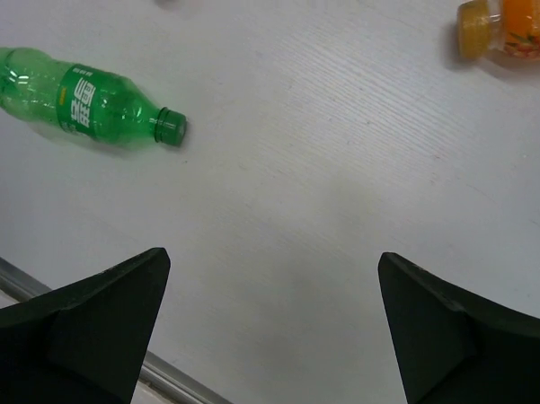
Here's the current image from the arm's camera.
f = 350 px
Operator: If this picture were rotated 180 degrees, would the green bottle at 96,103 end up to the left or right of the orange bottle at 527,29?
Robot: right
Operator: To grab the orange bottle at 527,29, should the operator jog the gripper to the right or left, as seen in the camera image?
Robot: right
Operator: Starting from the middle of the photo, should the arm slide left or right to touch the green bottle at 96,103?
Robot: left
